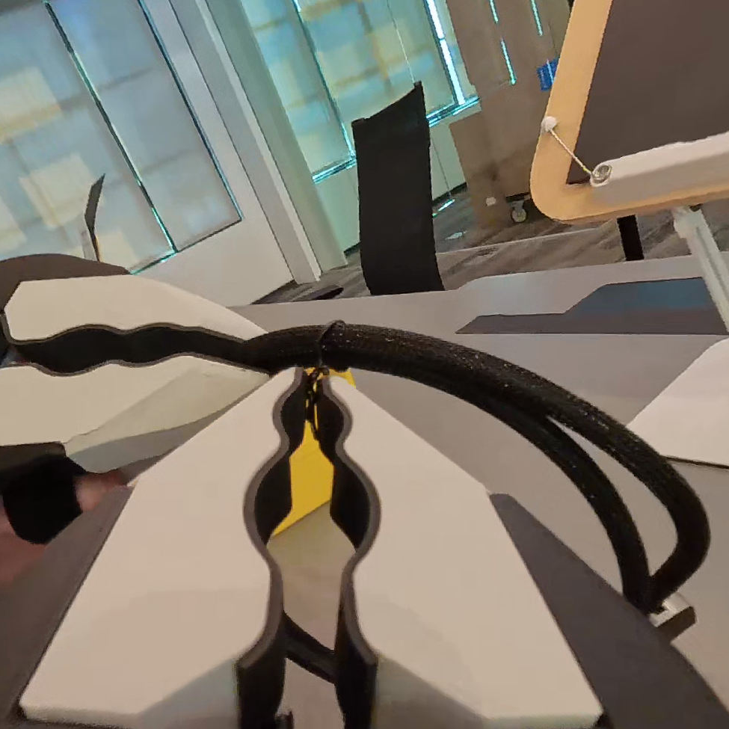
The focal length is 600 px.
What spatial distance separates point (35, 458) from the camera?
5.74 inches

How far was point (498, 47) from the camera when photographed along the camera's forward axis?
3984mm

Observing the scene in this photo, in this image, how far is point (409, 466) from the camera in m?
0.101

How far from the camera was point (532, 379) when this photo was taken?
0.140 metres

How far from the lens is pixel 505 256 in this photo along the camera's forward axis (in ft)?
12.677

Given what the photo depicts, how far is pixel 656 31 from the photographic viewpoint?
1.331ft

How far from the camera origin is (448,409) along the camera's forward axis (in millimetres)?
594

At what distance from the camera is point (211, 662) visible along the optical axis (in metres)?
0.063

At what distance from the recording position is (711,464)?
381 millimetres

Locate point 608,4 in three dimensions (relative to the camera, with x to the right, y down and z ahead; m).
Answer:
(0.154, -0.227, 0.448)
